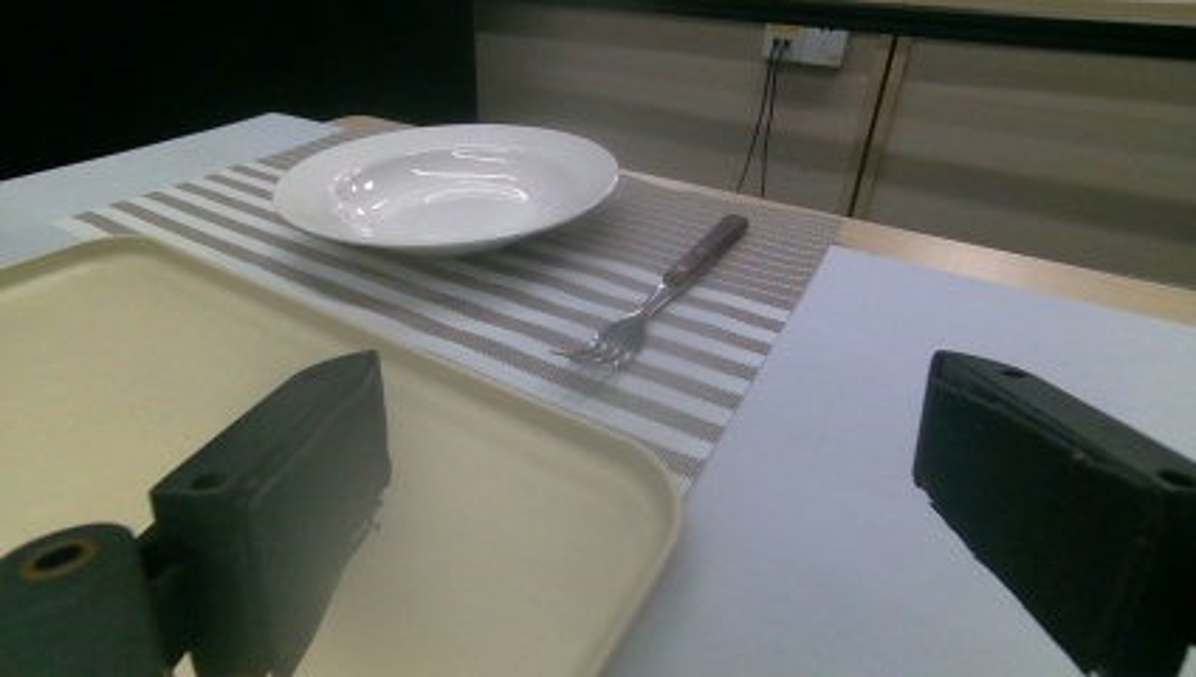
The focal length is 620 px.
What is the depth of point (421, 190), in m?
0.43
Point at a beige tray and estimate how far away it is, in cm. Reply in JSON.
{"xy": [500, 576], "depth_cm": 18.6}
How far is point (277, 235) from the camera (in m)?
0.39
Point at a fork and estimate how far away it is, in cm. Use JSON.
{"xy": [613, 348], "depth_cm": 29.1}
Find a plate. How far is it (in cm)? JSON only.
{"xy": [455, 190], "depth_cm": 43.0}
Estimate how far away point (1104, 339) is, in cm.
29.9
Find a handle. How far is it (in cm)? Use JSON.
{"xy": [729, 229], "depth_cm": 37.8}
